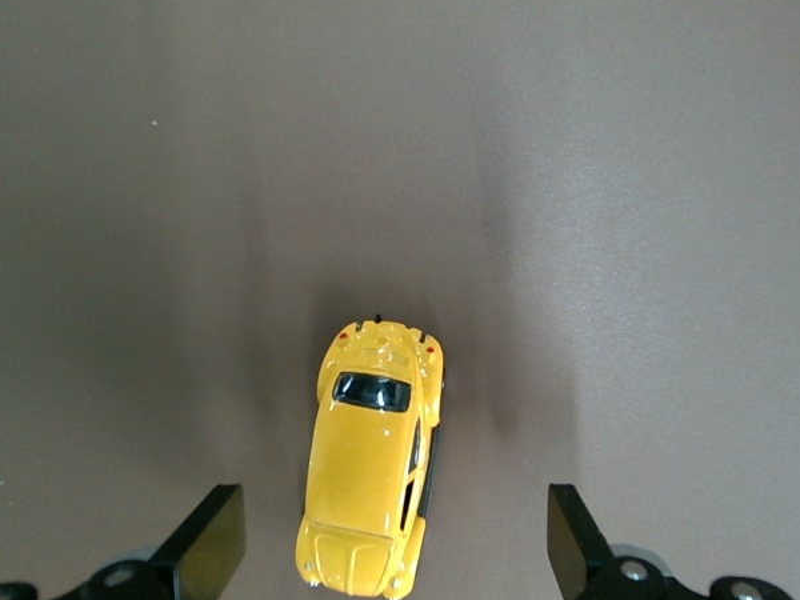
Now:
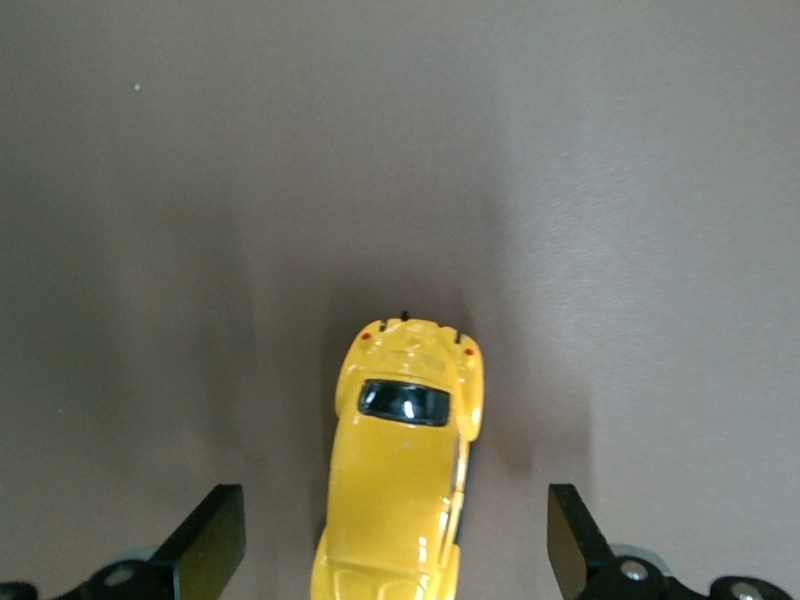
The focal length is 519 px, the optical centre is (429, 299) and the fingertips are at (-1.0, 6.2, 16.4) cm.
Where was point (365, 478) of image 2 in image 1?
[339, 456]
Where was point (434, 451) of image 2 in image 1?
[396, 433]
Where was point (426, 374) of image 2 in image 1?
[391, 368]
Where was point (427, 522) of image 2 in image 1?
[390, 494]
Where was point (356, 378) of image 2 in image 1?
[333, 371]
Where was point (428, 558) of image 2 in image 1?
[392, 525]
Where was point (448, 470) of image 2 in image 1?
[408, 450]
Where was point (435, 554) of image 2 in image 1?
[397, 521]
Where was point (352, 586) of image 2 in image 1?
[329, 548]
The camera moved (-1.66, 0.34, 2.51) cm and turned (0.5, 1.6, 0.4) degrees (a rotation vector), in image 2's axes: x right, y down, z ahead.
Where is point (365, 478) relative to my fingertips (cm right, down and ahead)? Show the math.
Same point in image 1: (339, 456)
Lens distortion: small
Corrected for the turn = (339, 456) rotated by (-0.5, -1.6, -0.4) degrees = (325, 462)
Shift in x = 325 - 365 = -40 px
Pixels from centre = 325 - 429 = -104 px
Depth = (focal length * move right - pixels from centre * move ahead) / shift = (519 * (-1.66) - (-104) * 2.51) / (-40) = (-861.54 - (-261.04)) / (-40) = -600.5 / (-40) = 15.0 cm
Right of the camera = (x - centre x) * depth / focal length = (365 - 429) * 15.0 / 519 = -1.8 cm
Down from the camera = (y - centre y) * depth / focal length = (478 - 299) * 15.0 / 519 = 5.2 cm
From the fingertips = (right, down, depth) - fingertips = (-1.8, 5.2, 15.0) - (-1.0, 6.2, 16.4) = (-0.8, -1.0, -1.4) cm
Is that point where the fingertips would close? maybe
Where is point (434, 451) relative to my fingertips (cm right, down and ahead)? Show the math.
Same point in image 1: (396, 433)
Lens distortion: small
Corrected for the turn = (396, 433) rotated by (-0.5, -1.6, -0.4) degrees = (382, 438)
Shift in x = 382 - 434 = -52 px
Pixels from centre = 382 - 429 = -47 px
Depth = (focal length * move right - pixels from centre * move ahead) / shift = (519 * (-1.66) - (-47) * 2.51) / (-52) = (-861.54 - (-117.97)) / (-52) = -743.57 / (-52) = 14.3 cm
Right of the camera = (x - centre x) * depth / focal length = (434 - 429) * 14.3 / 519 = 0.1 cm
Down from the camera = (y - centre y) * depth / focal length = (451 - 299) * 14.3 / 519 = 4.2 cm
From the fingertips = (right, down, depth) - fingertips = (0.1, 4.2, 14.3) - (-1.0, 6.2, 16.4) = (1.1, -2.0, -2.1) cm
Is that point where the fingertips would close? no
